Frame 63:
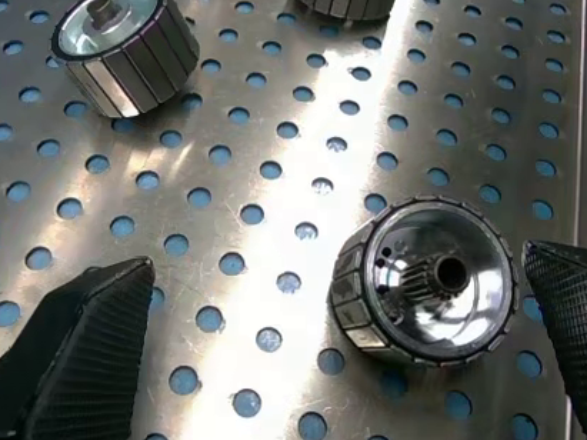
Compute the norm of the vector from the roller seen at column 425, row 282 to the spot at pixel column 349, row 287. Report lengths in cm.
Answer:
Around 1.5cm
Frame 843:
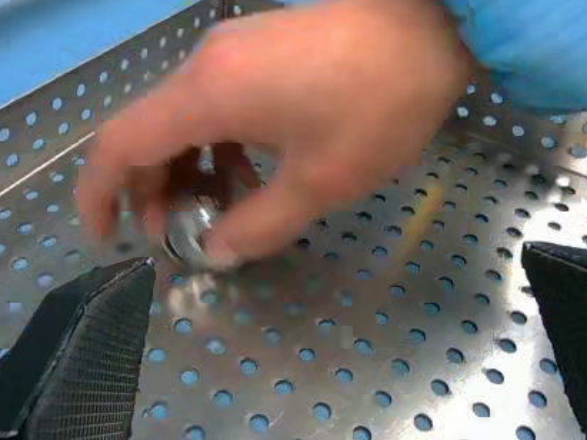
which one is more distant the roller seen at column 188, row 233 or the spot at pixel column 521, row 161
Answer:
The spot at pixel column 521, row 161
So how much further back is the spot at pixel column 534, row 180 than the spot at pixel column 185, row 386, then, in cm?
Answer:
Around 8.3cm
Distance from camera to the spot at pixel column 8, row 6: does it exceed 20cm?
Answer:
Yes
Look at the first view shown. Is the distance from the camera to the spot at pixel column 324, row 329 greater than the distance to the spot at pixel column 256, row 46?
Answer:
No
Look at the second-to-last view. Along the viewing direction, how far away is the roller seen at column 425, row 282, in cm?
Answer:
Around 10.7cm
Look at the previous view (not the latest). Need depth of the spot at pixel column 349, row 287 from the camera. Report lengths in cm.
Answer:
Around 11.3cm
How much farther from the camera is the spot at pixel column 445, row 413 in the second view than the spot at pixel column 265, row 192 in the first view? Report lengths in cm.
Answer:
5.0cm
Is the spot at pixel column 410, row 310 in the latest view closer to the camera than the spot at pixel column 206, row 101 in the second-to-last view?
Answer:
No
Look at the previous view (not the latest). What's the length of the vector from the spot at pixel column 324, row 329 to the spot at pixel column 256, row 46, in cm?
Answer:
Around 9.1cm
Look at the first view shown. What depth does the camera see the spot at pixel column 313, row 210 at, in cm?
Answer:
Around 14.0cm
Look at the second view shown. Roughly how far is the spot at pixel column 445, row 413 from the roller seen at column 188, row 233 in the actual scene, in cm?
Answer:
Around 11.1cm
